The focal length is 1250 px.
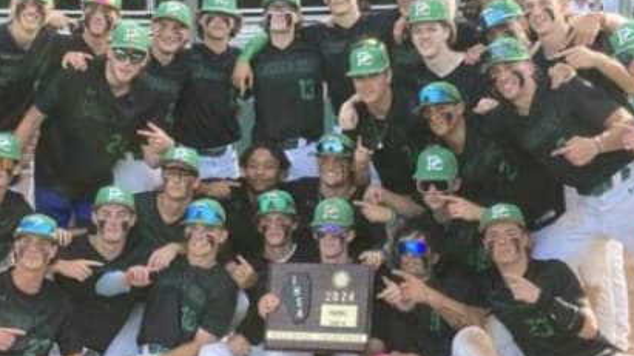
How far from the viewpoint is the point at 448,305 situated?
643 cm

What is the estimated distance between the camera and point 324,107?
819 cm

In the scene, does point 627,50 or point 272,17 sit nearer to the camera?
point 627,50

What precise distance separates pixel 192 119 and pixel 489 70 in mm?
2353

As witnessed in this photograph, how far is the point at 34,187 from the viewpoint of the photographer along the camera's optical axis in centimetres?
787

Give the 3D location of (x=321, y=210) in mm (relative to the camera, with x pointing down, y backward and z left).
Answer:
(177, -6812, -25)

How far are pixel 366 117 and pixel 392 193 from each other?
482mm

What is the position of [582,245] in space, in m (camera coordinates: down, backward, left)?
(0.35, -6.51, -1.37)

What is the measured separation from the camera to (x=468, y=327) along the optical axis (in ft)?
20.5

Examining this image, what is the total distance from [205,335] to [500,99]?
2.02 meters

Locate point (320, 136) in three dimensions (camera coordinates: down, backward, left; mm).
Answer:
(-266, -8014, -19)

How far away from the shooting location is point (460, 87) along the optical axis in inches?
280

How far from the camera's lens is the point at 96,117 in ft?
24.5

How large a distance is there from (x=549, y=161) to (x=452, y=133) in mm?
683

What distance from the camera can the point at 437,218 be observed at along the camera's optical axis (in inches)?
277

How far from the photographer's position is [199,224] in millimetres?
6821

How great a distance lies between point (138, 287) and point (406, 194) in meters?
1.69

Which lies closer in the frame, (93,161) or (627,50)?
(627,50)

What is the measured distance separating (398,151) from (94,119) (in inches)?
72.0

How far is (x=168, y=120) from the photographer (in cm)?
779
